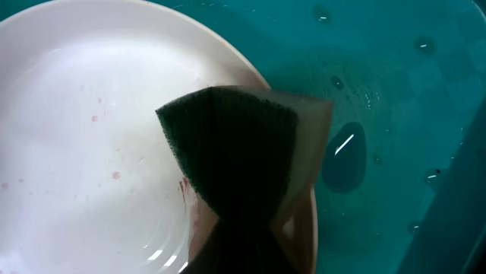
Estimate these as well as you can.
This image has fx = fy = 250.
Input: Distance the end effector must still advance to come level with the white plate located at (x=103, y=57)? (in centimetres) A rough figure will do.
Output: Estimated 5 cm.
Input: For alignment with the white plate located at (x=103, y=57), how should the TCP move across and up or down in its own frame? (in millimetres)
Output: The gripper should go 67 mm left and 56 mm up.
